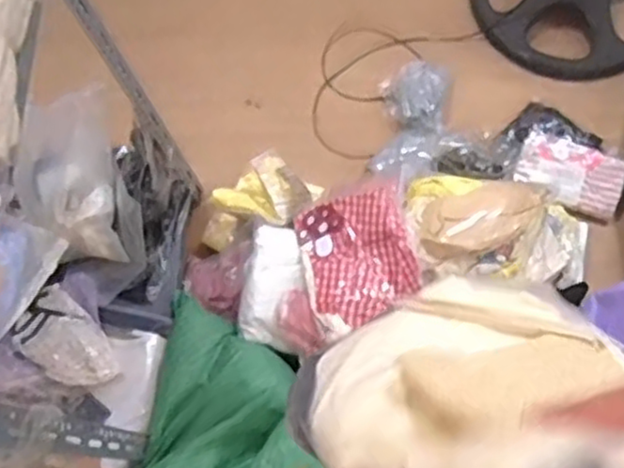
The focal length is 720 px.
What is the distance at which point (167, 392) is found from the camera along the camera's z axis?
129.8cm

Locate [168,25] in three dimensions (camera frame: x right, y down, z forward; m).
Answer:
(-0.331, -0.484, 1.758)

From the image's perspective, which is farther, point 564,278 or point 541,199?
point 564,278

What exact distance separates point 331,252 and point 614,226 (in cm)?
61.0

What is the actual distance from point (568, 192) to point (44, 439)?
108.5 centimetres

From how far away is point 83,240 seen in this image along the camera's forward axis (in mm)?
1325

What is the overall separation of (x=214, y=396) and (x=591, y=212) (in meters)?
0.840

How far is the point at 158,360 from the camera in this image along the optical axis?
1.333 m

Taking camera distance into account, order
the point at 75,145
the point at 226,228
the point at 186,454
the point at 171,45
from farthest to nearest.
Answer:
the point at 171,45 → the point at 226,228 → the point at 75,145 → the point at 186,454

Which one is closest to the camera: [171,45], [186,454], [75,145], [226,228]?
[186,454]

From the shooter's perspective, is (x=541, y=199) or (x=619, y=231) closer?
(x=541, y=199)

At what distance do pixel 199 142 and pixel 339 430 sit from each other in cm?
130.0

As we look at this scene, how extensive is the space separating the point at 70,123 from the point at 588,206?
3.353 feet

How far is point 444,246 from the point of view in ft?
4.121

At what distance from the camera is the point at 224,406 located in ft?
4.127

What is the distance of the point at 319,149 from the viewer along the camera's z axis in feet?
5.310

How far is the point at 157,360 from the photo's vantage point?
1332 millimetres

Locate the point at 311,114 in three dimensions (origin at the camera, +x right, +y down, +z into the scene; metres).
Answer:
(0.001, -0.269, 1.655)

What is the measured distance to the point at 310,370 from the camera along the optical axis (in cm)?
51.3

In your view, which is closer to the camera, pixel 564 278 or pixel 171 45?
pixel 564 278

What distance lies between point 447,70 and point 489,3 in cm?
17.9

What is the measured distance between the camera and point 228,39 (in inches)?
68.81

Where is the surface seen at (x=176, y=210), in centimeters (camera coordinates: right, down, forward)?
(-27.0, -4.6, 147.8)
